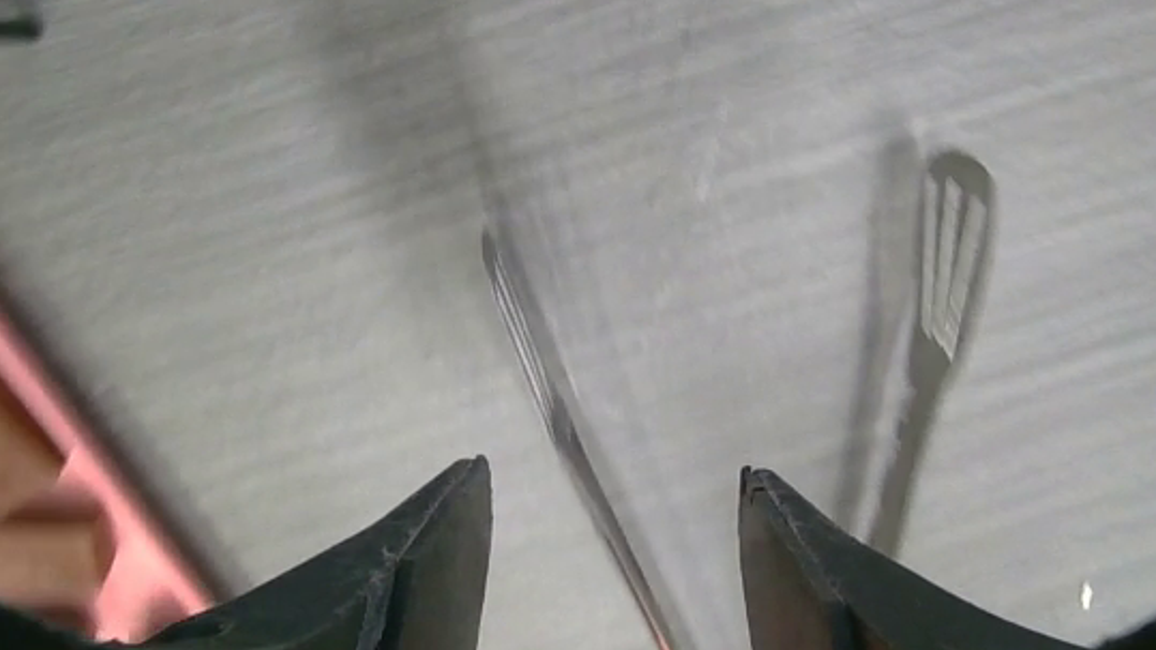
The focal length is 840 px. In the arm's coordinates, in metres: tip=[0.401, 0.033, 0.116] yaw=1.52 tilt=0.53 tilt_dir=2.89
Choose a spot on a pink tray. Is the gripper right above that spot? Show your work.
Pink tray: at (151, 591)
Where the gripper would land: (580, 329)
Gap right in the picture ≈ -0.130 m
Gap up in the picture ≈ -0.078 m
Picture right, in the arm's axes = (cos(yaw), sin(yaw)) = (cos(1.52), sin(1.52)) = (0.051, 0.999)
Picture up, in the arm's axes = (-sin(yaw), cos(yaw)) = (-0.999, 0.051)
Move = gap right × picture right + gap up × picture up = -0.130 × (0.051, 0.999) + (-0.078) × (-0.999, 0.051) = (0.071, -0.134) m
Target = tip + move = (0.401, 0.033) + (0.071, -0.134) = (0.472, -0.101) m
Length of the move = √(0.071² + (-0.134)²) = 0.152 m
Lined up (within 0.02 m)? 0.152 ≥ 0.02, so no
